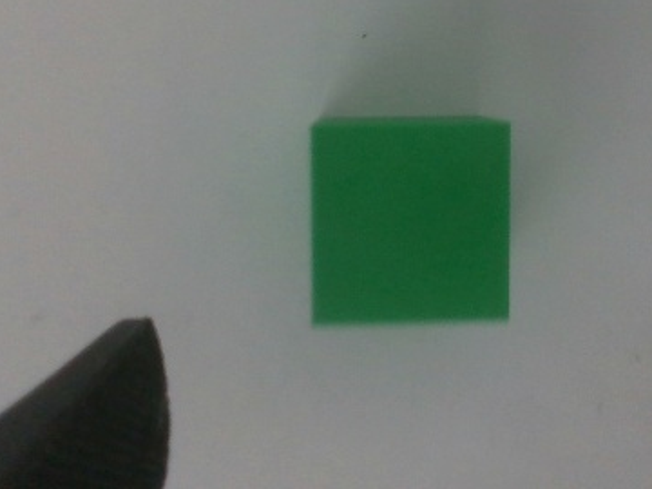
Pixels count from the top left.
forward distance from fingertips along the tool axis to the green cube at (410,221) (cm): 7
